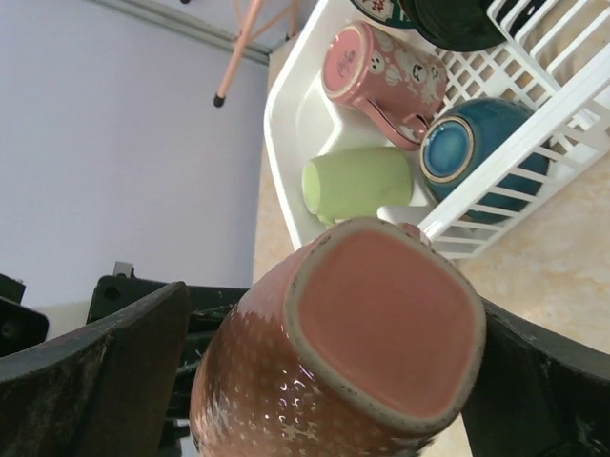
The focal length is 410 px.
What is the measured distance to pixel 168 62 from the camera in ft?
2.734

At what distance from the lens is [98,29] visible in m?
0.769

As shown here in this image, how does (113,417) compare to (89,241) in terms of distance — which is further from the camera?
(89,241)

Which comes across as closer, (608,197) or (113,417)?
(113,417)

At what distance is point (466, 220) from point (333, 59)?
23.2 centimetres

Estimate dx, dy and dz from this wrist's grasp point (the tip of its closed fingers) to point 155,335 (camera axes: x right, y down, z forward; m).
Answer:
(-0.045, 0.009, -0.032)

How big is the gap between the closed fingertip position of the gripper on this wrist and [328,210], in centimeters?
29.0

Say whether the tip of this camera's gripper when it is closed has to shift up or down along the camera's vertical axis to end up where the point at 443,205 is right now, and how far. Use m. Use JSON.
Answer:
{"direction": "up", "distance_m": 0.038}

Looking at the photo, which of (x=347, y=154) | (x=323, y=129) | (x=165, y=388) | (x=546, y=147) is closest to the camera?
(x=165, y=388)

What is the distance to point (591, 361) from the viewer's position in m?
0.075

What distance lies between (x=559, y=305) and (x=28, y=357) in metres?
0.379

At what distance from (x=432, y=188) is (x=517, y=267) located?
0.358 ft

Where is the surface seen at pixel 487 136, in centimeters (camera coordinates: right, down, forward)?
(15.4, -7.8, 34.0)

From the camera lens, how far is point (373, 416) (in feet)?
0.252

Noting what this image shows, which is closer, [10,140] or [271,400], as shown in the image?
[271,400]

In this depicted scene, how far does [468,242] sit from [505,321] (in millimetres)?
282

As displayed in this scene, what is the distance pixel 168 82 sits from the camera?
2.729 feet

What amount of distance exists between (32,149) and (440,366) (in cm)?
81.1

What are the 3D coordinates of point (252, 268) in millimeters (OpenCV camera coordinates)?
(-114, 89, 911)

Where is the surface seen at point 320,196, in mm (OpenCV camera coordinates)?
(17, -33, 424)

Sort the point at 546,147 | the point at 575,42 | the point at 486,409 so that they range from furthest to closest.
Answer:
the point at 546,147
the point at 575,42
the point at 486,409

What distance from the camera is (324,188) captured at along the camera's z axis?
1.383 feet

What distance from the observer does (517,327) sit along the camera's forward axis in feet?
0.314

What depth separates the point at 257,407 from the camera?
0.303ft

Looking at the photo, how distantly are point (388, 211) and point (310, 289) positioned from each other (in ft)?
1.029

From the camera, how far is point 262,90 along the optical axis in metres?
0.940

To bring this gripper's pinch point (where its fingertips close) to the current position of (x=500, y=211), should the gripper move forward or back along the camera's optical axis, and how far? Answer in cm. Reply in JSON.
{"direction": "forward", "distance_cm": 18.5}
